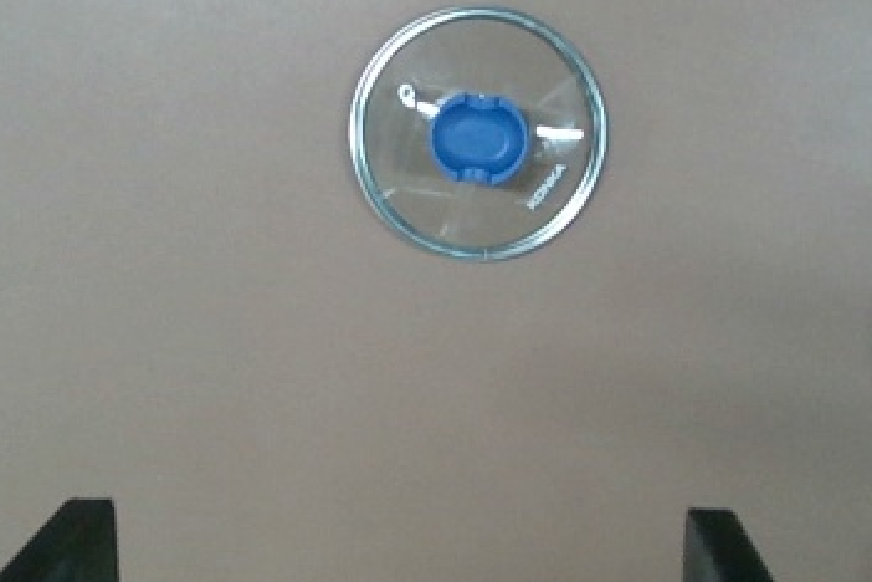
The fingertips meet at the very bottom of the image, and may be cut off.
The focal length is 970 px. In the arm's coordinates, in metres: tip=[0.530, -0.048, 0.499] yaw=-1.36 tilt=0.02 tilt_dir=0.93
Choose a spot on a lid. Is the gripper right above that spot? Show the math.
Lid: pixel (480, 128)
Going straight down, the gripper lands at: (457, 235)
Gap right in the picture ≈ 0.017 m
Gap up in the picture ≈ 0.073 m
Picture right, in the arm's axes = (cos(yaw), sin(yaw)) = (cos(-1.36), sin(-1.36)) = (0.209, -0.978)
Picture up, in the arm's axes = (-sin(yaw), cos(yaw)) = (0.978, 0.209)
Move = gap right · picture right + gap up · picture up = 0.017 · (0.209, -0.978) + 0.073 · (0.978, 0.209) = (0.075, -0.001) m
New position = tip + move = (0.530, -0.048) + (0.075, -0.001) = (0.605, -0.049) m
Length of the move = √(0.075² + (-0.001)²) = 0.075 m
Lined up (within 0.02 m)? 0.075 ≥ 0.02, so no
